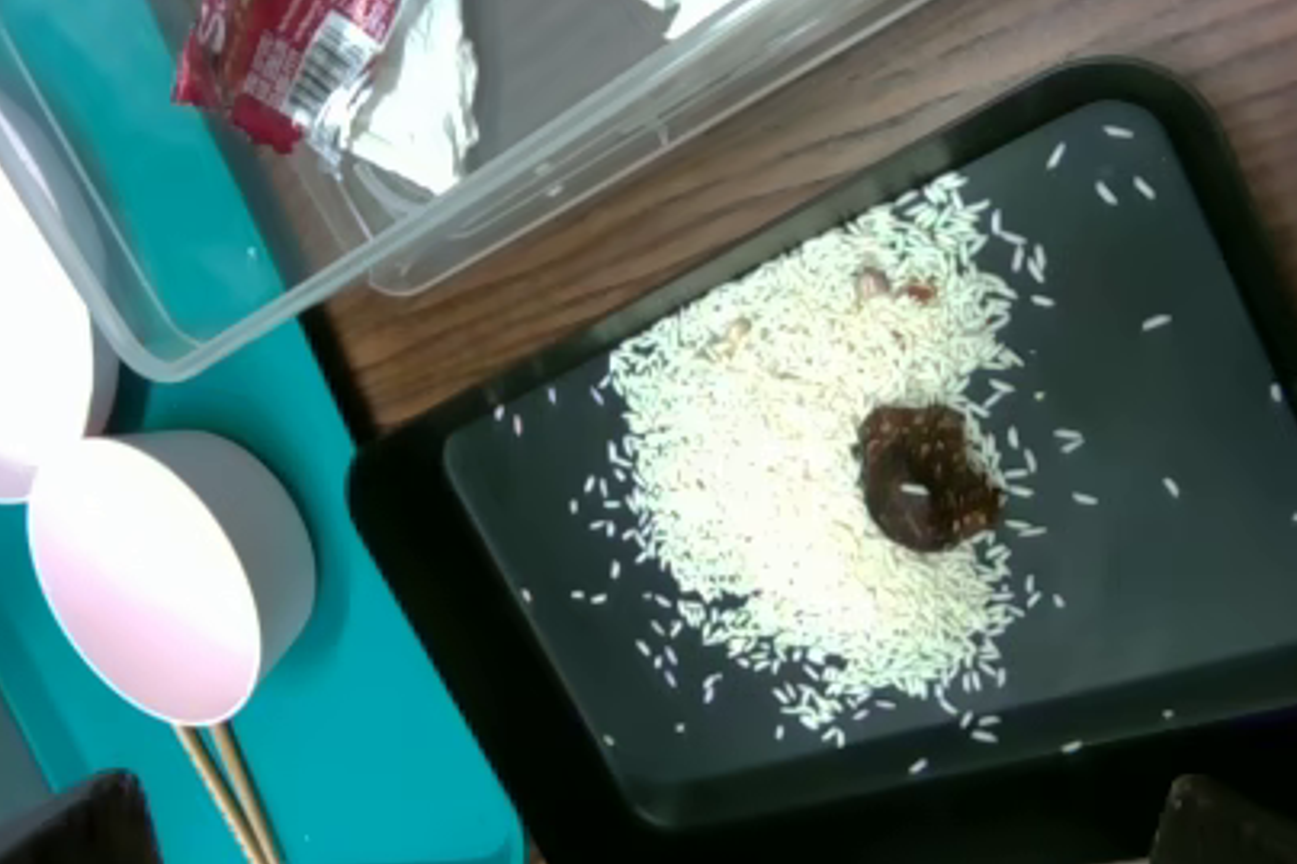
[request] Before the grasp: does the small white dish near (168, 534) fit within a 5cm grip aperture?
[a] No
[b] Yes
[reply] [a] No
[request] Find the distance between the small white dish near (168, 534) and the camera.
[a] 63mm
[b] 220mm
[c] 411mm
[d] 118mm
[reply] [c] 411mm
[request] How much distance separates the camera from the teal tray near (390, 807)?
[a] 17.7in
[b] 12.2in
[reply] [a] 17.7in
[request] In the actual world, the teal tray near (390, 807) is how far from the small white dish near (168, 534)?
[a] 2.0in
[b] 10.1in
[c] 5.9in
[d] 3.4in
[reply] [c] 5.9in
